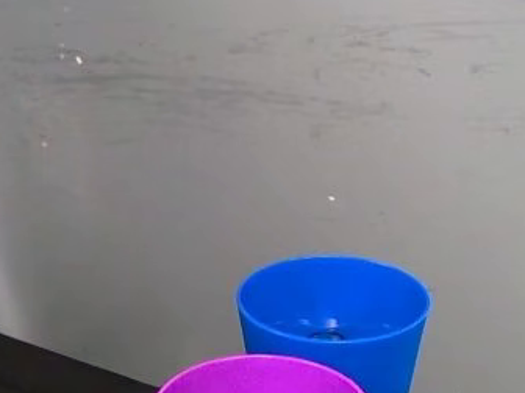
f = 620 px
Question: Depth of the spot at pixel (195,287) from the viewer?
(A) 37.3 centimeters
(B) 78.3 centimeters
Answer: B

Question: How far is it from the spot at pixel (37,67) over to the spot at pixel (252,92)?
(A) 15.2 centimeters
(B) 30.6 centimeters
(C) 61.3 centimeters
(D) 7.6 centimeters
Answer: B

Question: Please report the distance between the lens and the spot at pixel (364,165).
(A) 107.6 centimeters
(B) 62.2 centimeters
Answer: B

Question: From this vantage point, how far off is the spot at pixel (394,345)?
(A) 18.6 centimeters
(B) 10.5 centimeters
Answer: A

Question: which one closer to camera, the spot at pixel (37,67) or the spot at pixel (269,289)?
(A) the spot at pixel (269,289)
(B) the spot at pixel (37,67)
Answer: A

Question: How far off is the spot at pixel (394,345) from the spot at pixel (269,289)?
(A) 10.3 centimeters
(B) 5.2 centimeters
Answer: B

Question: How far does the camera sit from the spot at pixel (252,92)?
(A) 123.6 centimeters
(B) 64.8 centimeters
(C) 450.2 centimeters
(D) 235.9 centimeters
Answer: B

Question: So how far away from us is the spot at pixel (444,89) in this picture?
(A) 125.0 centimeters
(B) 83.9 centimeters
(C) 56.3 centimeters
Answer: C

